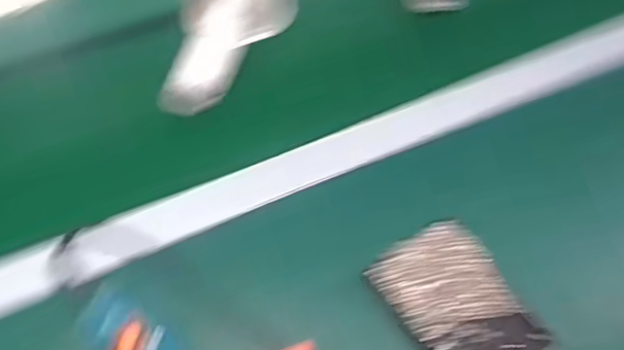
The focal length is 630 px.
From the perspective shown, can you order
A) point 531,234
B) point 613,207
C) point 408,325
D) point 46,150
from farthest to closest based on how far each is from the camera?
point 46,150 → point 531,234 → point 613,207 → point 408,325

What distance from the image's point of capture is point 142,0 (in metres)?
1.03

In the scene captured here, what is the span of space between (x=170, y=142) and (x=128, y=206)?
130mm

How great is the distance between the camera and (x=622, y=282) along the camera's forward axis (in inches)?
30.83

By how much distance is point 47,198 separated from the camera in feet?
3.21

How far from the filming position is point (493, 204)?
87.7cm

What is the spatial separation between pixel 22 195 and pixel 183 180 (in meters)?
0.26

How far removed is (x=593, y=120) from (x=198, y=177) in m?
0.64

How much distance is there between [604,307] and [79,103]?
82.3 cm

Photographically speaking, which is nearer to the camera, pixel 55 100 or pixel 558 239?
pixel 558 239

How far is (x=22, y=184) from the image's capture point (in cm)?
95.7

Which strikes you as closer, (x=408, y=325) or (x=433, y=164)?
(x=408, y=325)

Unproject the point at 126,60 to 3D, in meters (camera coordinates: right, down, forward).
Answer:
(-0.303, -0.188, 1.020)

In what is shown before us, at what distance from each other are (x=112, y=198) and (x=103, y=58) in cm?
22.9

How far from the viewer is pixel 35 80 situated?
0.97 m

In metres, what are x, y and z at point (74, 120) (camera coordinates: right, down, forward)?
(-0.383, -0.087, 0.999)

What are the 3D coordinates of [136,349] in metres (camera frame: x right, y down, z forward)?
(-0.098, 0.097, 0.342)

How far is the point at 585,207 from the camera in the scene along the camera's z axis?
2.585 feet

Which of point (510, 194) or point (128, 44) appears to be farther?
point (128, 44)

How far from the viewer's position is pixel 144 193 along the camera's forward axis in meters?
1.06

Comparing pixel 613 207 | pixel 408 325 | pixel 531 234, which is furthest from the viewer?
pixel 531 234

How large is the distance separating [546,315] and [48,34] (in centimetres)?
84.6

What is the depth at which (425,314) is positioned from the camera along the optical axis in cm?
50.3
